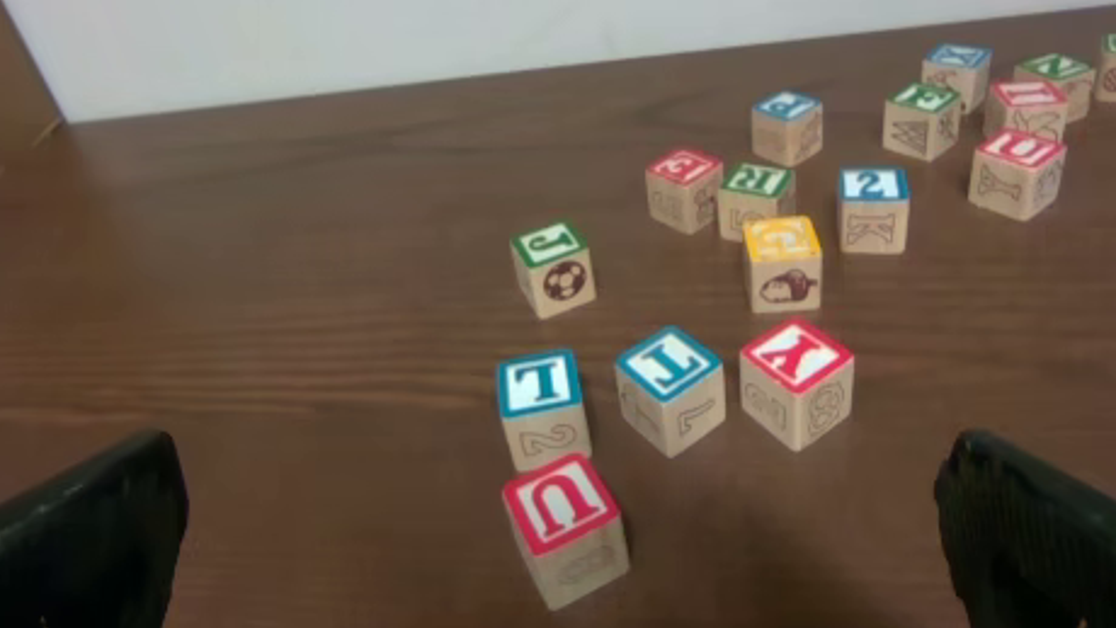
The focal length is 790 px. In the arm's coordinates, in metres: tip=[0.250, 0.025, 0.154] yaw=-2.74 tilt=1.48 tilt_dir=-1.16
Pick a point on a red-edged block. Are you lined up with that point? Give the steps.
Red-edged block: at (566, 522)
Spot straight below the gripper: below the image
Offset right in the image ≈ -0.015 m
Offset up in the image ≈ 0.092 m
Image right, in the arm's axes = (cos(yaw), sin(yaw)) = (cos(-2.74), sin(-2.74)) = (-0.920, -0.391)
Image up, in the arm's axes = (-sin(yaw), cos(yaw)) = (0.391, -0.920)
Move = offset right · image right + offset up · image up = -0.015 · (-0.920, -0.391) + 0.092 · (0.391, -0.920) = (0.050, -0.079) m
Target = tip + move = (0.250, 0.025) + (0.050, -0.079) = (0.300, -0.054) m
Distance to move = √(0.050² + (-0.079)²) = 0.093 m
Lined up (within 0.02 m)? 0.093 ≥ 0.02, so no
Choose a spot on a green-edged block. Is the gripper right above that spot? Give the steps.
Green-edged block: at (551, 243)
Spot straight below the gripper: below the image
Offset right in the image ≈ -0.020 m
Offset up in the image ≈ 0.242 m
Image right, in the arm's axes = (cos(yaw), sin(yaw)) = (cos(-2.74), sin(-2.74)) = (-0.920, -0.391)
Image up, in the arm's axes = (-sin(yaw), cos(yaw)) = (0.391, -0.920)
Move = offset right · image right + offset up · image up = -0.020 · (-0.920, -0.391) + 0.242 · (0.391, -0.920) = (0.113, -0.215) m
Target = tip + move = (0.250, 0.025) + (0.113, -0.215) = (0.363, -0.190) m
Distance to move = √(0.113² + (-0.215)²) = 0.243 m
Lined up (within 0.02 m)? 0.243 ≥ 0.02, so no
